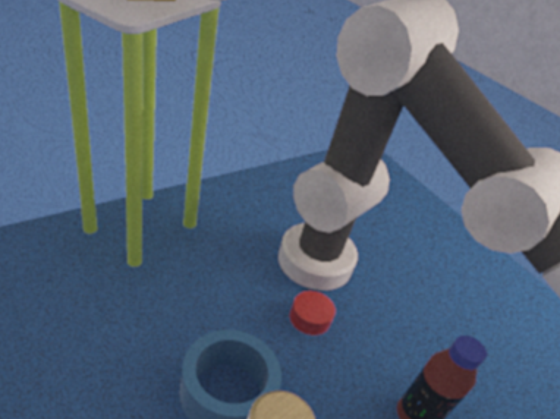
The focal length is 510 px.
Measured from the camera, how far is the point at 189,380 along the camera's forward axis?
488 mm

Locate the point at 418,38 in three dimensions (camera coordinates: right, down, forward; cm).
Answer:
(11.8, -14.7, 48.2)

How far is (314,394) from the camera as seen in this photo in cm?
56.0

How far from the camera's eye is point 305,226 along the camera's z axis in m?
0.670

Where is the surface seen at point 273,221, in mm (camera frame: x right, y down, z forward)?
(-12, 20, 776)

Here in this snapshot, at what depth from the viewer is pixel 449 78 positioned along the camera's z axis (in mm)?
502

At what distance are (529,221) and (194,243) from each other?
1.335 feet

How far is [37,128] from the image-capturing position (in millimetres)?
2131

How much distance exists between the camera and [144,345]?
563mm

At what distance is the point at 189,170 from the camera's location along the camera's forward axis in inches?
26.33

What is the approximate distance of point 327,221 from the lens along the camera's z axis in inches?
24.24

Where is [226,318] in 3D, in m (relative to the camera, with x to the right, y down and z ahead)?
(-0.067, 0.135, 0.617)

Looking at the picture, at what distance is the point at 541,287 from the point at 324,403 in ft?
1.337

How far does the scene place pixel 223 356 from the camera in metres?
0.555

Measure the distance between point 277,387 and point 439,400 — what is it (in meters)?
0.160
